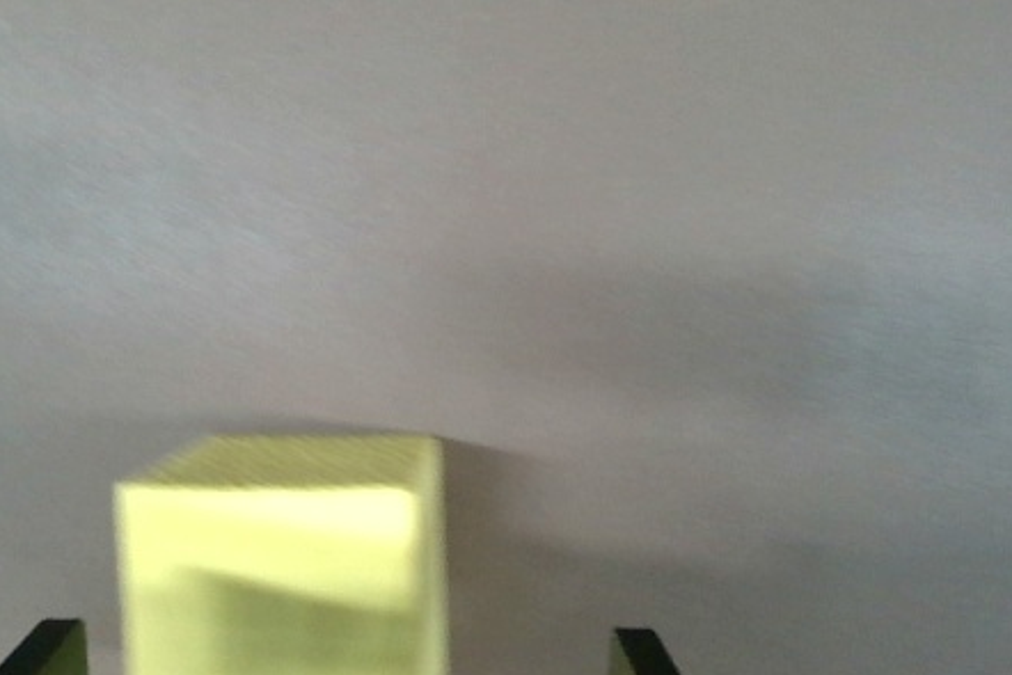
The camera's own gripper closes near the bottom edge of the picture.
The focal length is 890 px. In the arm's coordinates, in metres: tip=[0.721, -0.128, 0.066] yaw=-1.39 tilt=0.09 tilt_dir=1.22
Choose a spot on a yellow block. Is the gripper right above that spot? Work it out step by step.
Yellow block: pixel (287, 628)
Spot straight below the gripper: (355, 656)
Gap right in the image ≈ -0.013 m
Gap up in the image ≈ 0.005 m
Image right, in the arm's axes = (cos(yaw), sin(yaw)) = (cos(-1.39), sin(-1.39)) = (0.180, -0.984)
Image up, in the arm's axes = (-sin(yaw), cos(yaw)) = (0.984, 0.180)
Move = gap right · image right + gap up · image up = -0.013 · (0.180, -0.984) + 0.005 · (0.984, 0.180) = (0.003, 0.014) m
Goal = tip + move = (0.721, -0.128) + (0.003, 0.014) = (0.724, -0.114) m
Distance to move = √(0.003² + 0.014²) = 0.014 m
Lined up (within 0.02 m)? 0.014 < 0.02, so yes
